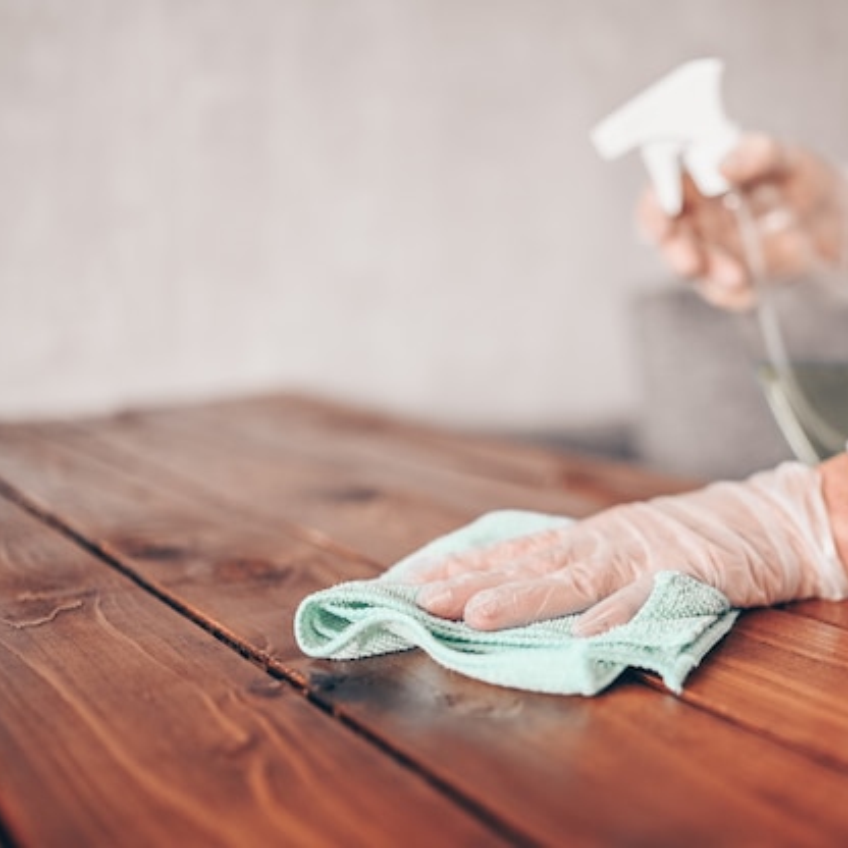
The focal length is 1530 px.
depth of the spray nozzle: 36 inches
the white latex glove seen at (x=645, y=545) to the spray nozzle seen at (x=675, y=131) straight line: 12 inches
the microfiber towel depth value: 26 inches
